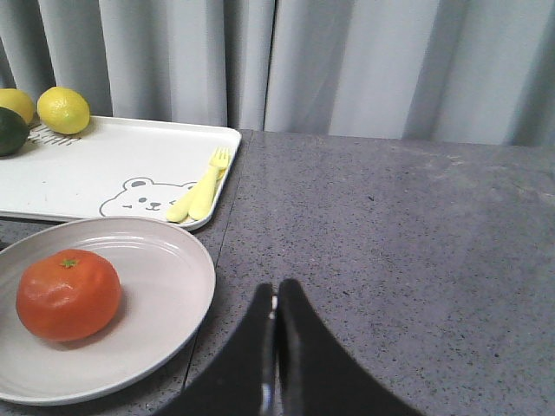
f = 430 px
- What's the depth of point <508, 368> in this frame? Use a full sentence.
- The picture puts point <508, 368> at a depth of 13.1 in.
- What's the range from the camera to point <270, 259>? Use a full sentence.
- As far as I can tell, point <270, 259> is 16.8 in from the camera.
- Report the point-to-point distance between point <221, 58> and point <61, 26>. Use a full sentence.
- Going straight from point <221, 58> to point <61, 26> covers 9.8 in.
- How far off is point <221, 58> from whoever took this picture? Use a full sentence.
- The z-distance from the camera to point <221, 58> is 25.9 in.
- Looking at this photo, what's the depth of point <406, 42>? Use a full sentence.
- Point <406, 42> lies at roughly 24.8 in from the camera.
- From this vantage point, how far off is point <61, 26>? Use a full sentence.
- The z-distance from the camera to point <61, 26> is 25.9 in.
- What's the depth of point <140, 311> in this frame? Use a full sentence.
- Seen from the camera, point <140, 311> lies at a depth of 14.3 in.
